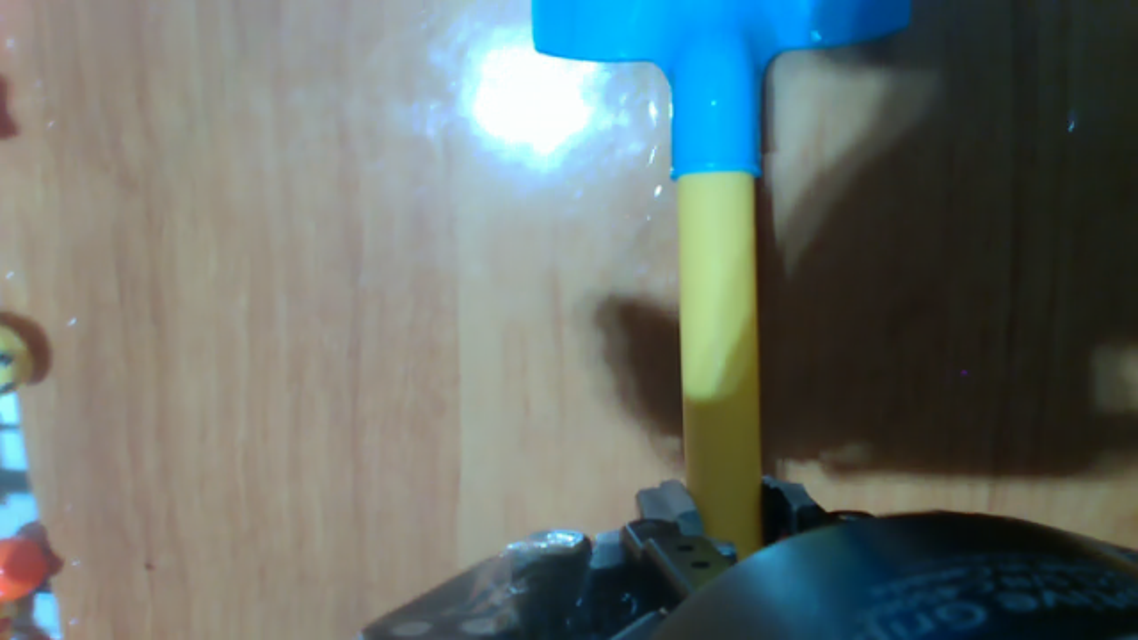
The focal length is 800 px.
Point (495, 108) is 0 in above the work surface.
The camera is 10 in above the work surface.
